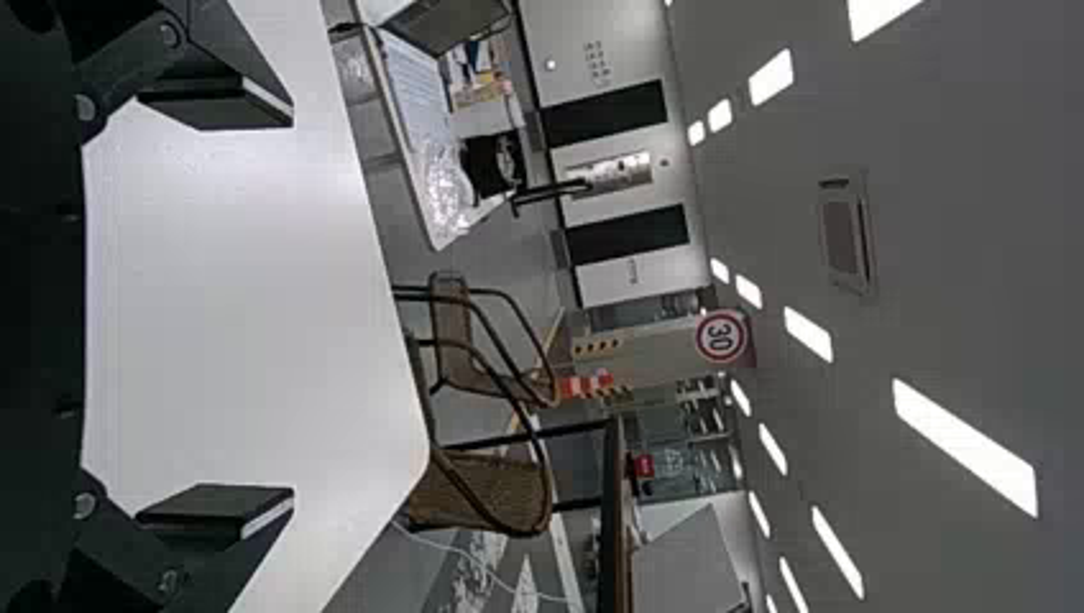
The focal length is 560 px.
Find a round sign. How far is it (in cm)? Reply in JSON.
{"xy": [719, 330], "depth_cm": 483.0}
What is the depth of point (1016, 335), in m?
2.441
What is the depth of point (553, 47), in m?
9.886
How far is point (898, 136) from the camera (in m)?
3.097
